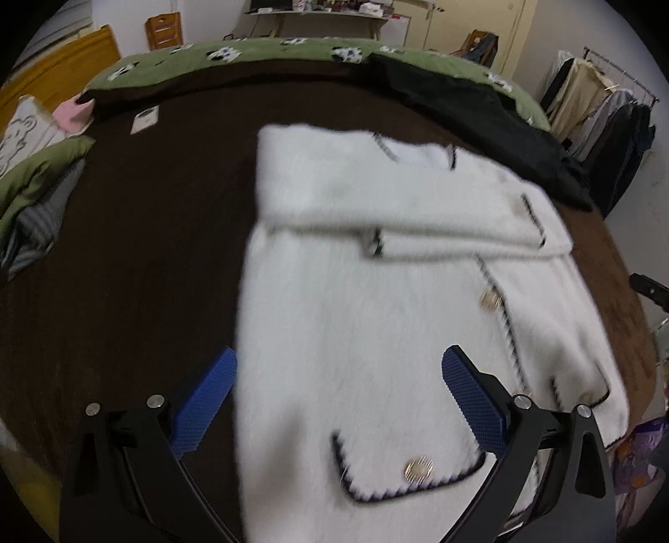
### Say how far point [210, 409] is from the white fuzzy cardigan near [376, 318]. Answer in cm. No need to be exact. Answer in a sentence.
The white fuzzy cardigan near [376, 318] lies at a distance from point [210, 409] of about 16 centimetres.

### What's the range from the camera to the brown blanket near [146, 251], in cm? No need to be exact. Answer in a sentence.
From where the picture was taken, the brown blanket near [146, 251] is about 24 centimetres away.

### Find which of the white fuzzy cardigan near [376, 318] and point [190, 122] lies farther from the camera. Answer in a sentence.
Of the white fuzzy cardigan near [376, 318] and point [190, 122], the more distant from the viewpoint is point [190, 122].

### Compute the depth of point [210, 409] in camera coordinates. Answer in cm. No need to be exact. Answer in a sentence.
Point [210, 409] appears at a camera distance of 8 centimetres.

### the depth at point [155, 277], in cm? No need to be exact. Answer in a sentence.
Point [155, 277] appears at a camera distance of 23 centimetres.

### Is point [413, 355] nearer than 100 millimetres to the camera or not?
Nope

